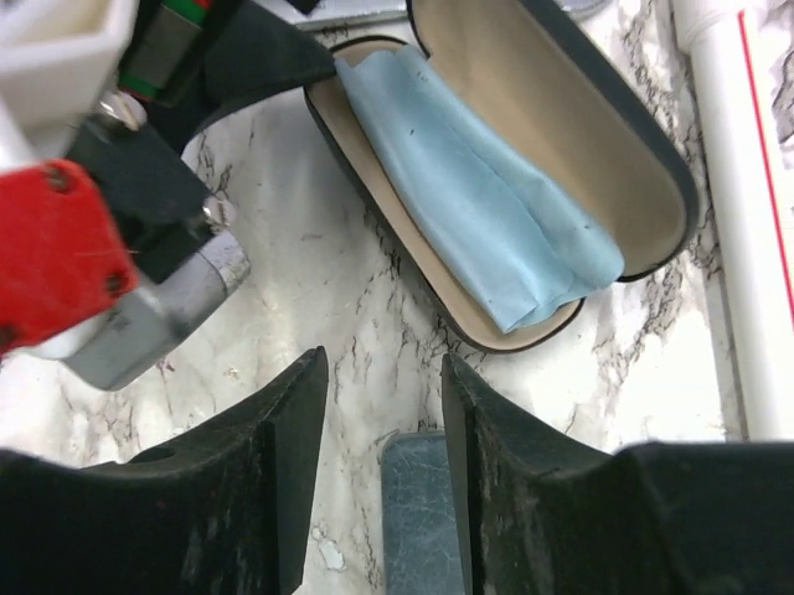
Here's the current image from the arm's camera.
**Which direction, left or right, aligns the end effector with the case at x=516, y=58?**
Right.

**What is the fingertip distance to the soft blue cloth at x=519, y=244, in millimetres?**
Around 74 millimetres.

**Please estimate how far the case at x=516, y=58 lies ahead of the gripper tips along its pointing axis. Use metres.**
Around 0.103 metres.

